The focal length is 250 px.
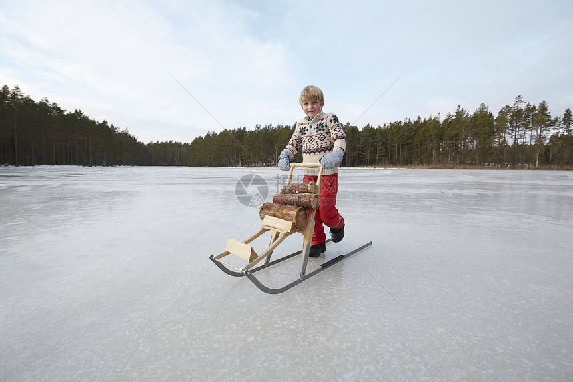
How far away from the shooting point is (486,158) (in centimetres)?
4588

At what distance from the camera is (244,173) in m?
26.0

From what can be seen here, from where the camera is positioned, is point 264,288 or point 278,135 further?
point 278,135

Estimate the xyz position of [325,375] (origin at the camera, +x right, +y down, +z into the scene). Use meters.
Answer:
(0.17, 0.81, 1.09)

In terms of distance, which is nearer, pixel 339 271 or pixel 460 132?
pixel 339 271

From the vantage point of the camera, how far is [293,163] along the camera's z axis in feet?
8.05

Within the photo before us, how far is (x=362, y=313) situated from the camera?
1.58 meters

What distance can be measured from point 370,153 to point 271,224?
6926cm

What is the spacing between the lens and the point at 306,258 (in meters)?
2.02

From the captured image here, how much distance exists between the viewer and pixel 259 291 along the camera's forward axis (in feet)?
6.23

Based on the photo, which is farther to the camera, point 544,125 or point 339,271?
point 544,125

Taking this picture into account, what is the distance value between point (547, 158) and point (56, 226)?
64300mm

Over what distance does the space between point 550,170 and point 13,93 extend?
76228 mm

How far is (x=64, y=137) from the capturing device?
49.5 m

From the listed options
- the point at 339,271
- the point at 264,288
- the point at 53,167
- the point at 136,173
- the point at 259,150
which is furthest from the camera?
the point at 259,150

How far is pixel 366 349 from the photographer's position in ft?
4.11

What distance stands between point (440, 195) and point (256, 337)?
8.08 meters

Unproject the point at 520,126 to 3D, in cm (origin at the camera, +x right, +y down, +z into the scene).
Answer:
(4041, -1118, 4322)

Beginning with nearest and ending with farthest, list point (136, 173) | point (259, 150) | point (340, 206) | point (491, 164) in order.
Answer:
1. point (340, 206)
2. point (136, 173)
3. point (491, 164)
4. point (259, 150)

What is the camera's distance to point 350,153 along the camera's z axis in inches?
2477

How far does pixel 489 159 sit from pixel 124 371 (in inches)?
2313

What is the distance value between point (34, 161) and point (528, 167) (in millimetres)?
77435

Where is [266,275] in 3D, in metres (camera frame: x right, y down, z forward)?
(-0.17, 0.73, 2.19)
